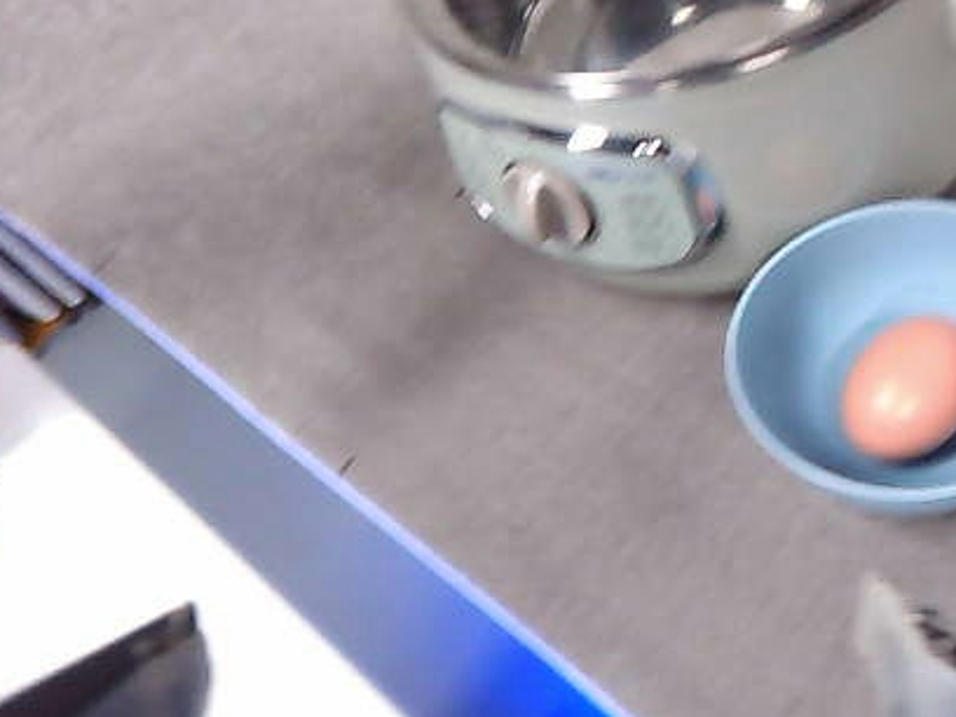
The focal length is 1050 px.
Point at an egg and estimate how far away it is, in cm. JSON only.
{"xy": [914, 385], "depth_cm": 37.0}
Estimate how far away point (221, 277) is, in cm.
54.8
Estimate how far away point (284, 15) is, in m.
0.640
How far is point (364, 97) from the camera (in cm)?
58.5
